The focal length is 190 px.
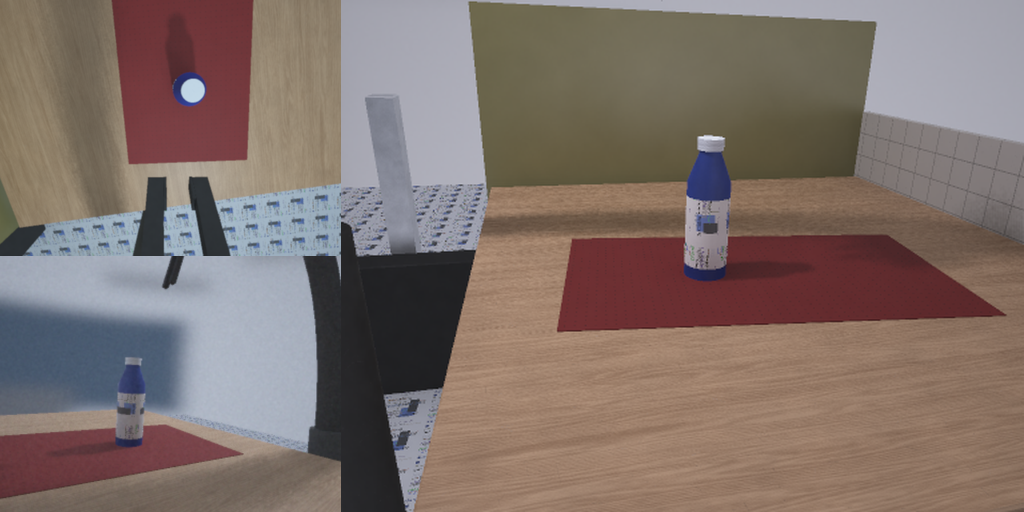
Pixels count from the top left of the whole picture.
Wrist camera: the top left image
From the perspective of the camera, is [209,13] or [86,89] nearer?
[209,13]

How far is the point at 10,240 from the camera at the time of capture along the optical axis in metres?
1.260

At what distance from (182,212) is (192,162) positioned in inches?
48.94

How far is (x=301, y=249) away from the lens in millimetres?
1609

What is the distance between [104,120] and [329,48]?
484 mm

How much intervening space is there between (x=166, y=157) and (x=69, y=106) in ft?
0.805

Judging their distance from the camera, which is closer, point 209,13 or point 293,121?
point 209,13

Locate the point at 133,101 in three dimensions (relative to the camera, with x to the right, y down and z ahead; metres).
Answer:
(-0.082, -0.058, 0.422)

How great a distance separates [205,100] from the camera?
421mm

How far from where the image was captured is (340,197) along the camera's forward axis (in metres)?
1.504

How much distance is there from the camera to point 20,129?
0.439 m

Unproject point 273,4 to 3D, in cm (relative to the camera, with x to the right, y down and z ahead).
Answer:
(19.5, -23.5, 38.2)

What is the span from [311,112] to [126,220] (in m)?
1.534

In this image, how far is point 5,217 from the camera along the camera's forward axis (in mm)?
488

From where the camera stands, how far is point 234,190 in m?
0.469

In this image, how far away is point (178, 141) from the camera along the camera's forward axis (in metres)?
0.442

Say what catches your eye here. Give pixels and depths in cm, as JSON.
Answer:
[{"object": "bottle", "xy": [189, 89], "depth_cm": 25.4}]
